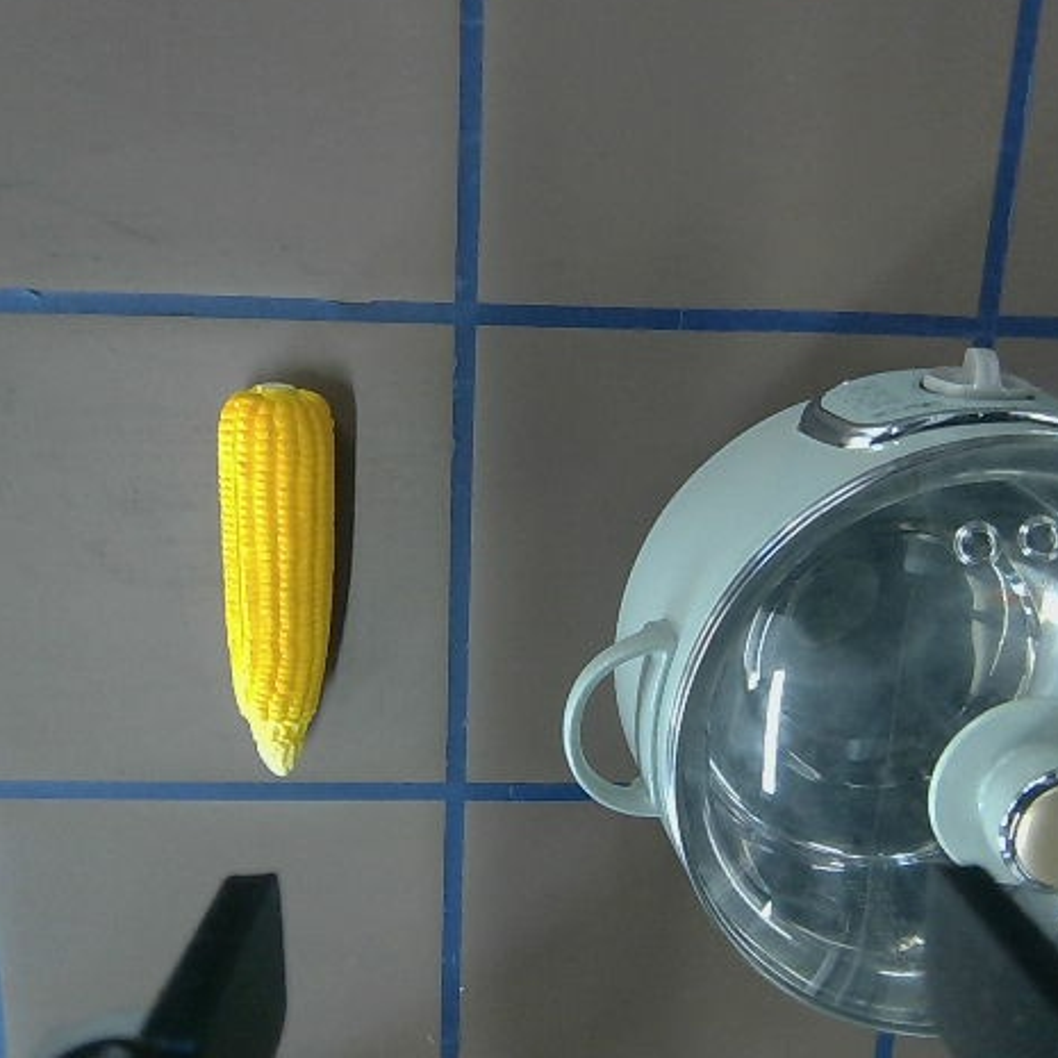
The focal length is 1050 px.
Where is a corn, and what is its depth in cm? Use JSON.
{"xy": [276, 437], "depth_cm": 43.6}
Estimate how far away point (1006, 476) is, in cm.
37.7
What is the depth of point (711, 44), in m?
0.452
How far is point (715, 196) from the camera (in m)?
0.467
